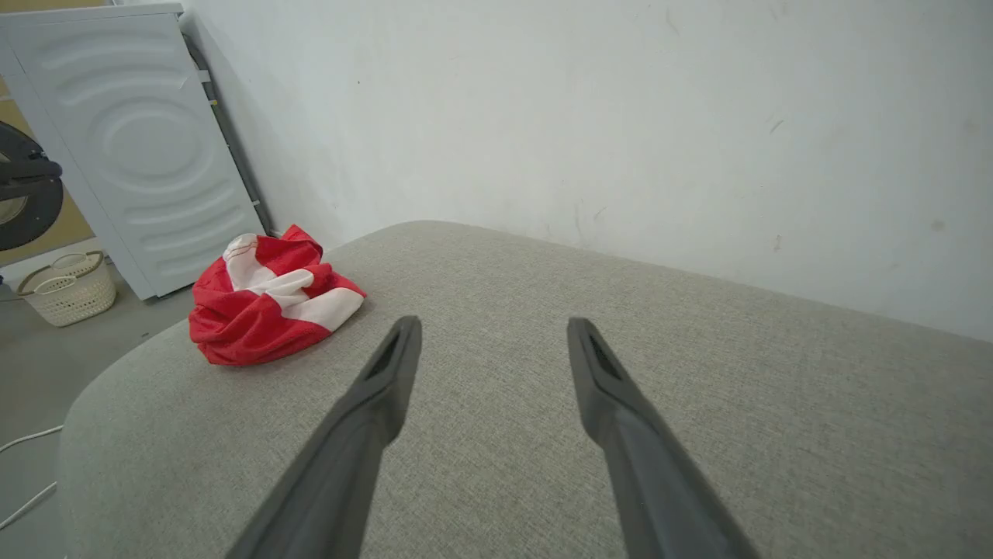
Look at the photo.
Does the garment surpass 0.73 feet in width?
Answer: No.
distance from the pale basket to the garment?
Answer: ~5 feet.
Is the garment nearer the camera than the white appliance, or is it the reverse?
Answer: The garment.
